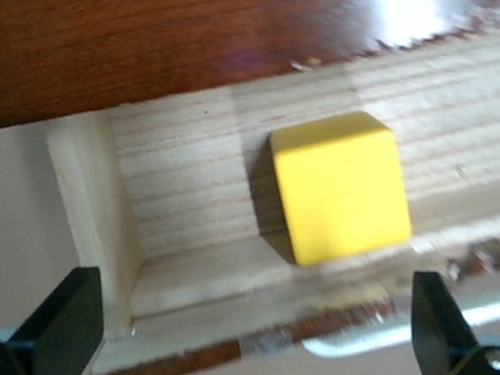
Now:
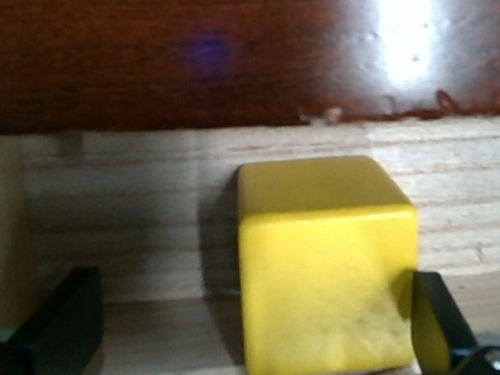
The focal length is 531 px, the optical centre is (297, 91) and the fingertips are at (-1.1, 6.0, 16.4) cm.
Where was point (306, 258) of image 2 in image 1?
[323, 174]
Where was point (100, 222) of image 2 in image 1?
[177, 188]
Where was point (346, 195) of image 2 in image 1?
[344, 130]
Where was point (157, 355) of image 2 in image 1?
[233, 267]
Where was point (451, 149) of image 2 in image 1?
[423, 96]
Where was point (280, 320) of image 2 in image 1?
[314, 220]
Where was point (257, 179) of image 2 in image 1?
[283, 135]
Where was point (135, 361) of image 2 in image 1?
[219, 274]
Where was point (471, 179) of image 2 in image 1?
[443, 117]
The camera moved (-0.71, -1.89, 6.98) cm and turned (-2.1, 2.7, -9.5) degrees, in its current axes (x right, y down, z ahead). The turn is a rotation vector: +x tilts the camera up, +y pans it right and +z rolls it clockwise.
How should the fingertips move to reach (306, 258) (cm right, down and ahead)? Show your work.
In image 1: (323, 174)
Lens distortion: small
Without the rotation = (323, 174) rotated by (2.1, -2.7, 9.5) degrees = (286, 155)
Shift in y = 155 - 258 = -103 px
Pixels from centre = 155 - 91 = 64 px
Depth = (focal length · move down - pixels from centre · move ahead) / shift = (531 · (-1.89) - 64 · 6.98) / (-103) = (-1003.59 - 446.72) / (-103) = -1450.31 / (-103) = 14.1 cm
Right of the camera = (x - centre x) · depth / focal length = (306 - 297) · 14.1 / 531 = 0.2 cm
Down from the camera = (y - centre y) · depth / focal length = (258 - 91) · 14.1 / 531 = 4.4 cm
From the fingertips = (right, down, depth) - fingertips = (0.2, 4.4, 14.1) - (-1.1, 6.0, 16.4) = (1.3, -1.6, -2.3) cm
Between the fingers? maybe
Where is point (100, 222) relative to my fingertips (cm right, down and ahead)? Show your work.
In image 1: (177, 188)
Lens distortion: small
Without the rotation = (177, 188) rotated by (2.1, -2.7, 9.5) degrees = (138, 146)
Shift in y = 146 - 222 = -76 px
Pixels from centre = 146 - 91 = 55 px
Depth = (focal length · move down - pixels from centre · move ahead) / shift = (531 · (-1.89) - 55 · 6.98) / (-76) = (-1003.59 - 383.9) / (-76) = -1387.49 / (-76) = 18.3 cm
Right of the camera = (x - centre x) · depth / focal length = (100 - 297) · 18.3 / 531 = -6.8 cm
Down from the camera = (y - centre y) · depth / focal length = (222 - 91) · 18.3 / 531 = 4.5 cm
From the fingertips = (right, down, depth) - fingertips = (-6.8, 4.5, 18.3) - (-1.1, 6.0, 16.4) = (-5.7, -1.5, 1.9) cm
Between the fingers? no
